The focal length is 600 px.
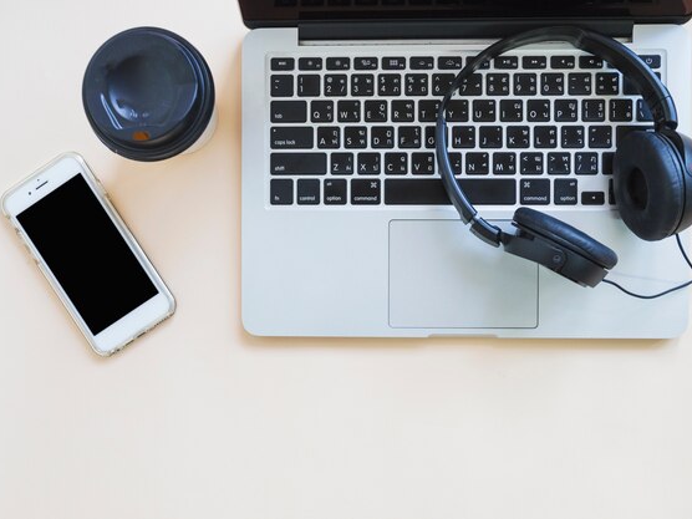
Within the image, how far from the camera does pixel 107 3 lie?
59 cm

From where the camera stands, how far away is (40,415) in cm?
59

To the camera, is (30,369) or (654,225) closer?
(654,225)

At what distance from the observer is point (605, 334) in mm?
552

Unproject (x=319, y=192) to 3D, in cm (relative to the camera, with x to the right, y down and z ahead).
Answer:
(-2, -6, 55)

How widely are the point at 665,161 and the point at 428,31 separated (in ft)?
0.75

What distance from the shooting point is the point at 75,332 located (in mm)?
589

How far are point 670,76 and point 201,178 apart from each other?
0.44 m

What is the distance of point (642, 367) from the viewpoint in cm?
57

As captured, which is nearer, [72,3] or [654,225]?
[654,225]

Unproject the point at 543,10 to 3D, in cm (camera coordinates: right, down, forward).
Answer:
(17, -22, 54)

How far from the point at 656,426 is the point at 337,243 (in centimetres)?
34

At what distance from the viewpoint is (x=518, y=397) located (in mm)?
571

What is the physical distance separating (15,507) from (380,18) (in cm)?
58

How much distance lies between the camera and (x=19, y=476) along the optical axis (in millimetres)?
586

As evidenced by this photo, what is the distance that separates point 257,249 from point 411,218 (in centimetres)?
14

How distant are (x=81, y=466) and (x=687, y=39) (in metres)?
0.69

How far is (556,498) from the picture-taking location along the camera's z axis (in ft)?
1.86

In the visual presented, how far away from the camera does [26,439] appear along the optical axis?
1.92 ft

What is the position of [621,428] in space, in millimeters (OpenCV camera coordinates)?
(257, 158, 567)
